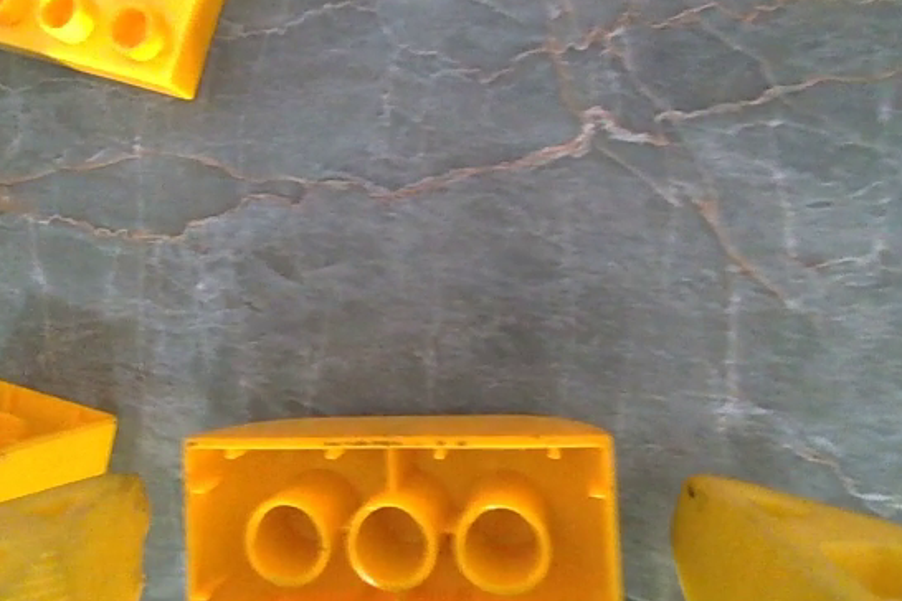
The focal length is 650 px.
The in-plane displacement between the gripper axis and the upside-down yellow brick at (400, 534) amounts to 0.2 centimetres to the left and 0.4 centimetres down.
